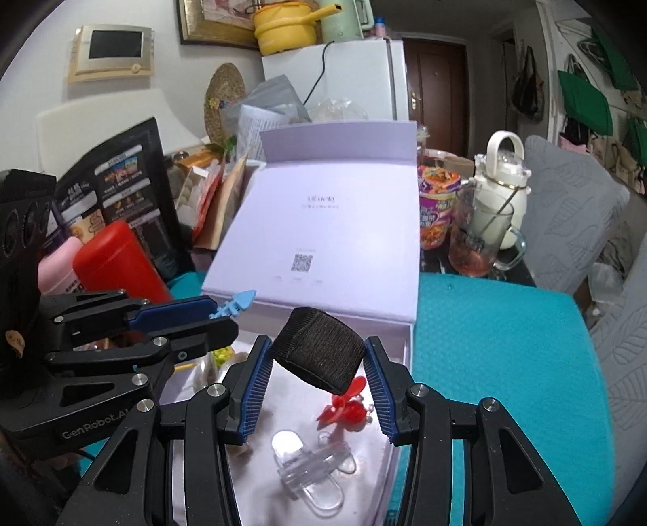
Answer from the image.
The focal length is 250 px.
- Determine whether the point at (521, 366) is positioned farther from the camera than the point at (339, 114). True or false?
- False.
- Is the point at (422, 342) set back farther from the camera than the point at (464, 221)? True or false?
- False.
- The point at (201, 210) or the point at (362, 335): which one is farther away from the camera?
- The point at (201, 210).
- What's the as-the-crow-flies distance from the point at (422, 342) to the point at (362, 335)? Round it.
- About 3 inches.
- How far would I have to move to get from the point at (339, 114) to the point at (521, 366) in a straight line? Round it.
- About 24 inches.
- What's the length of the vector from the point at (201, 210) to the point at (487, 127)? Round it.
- About 133 inches.
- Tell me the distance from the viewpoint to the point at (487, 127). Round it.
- About 84 inches.
